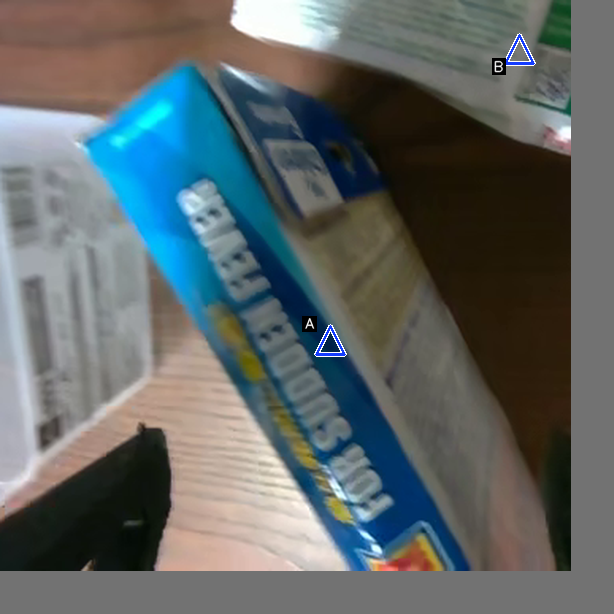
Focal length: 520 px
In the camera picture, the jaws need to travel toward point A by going up.
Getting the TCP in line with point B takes 4.8 centimetres to the right and 7.1 centimetres up.
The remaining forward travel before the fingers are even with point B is 9.6 centimetres.
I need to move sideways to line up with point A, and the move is 0.4 centimetres to the left.
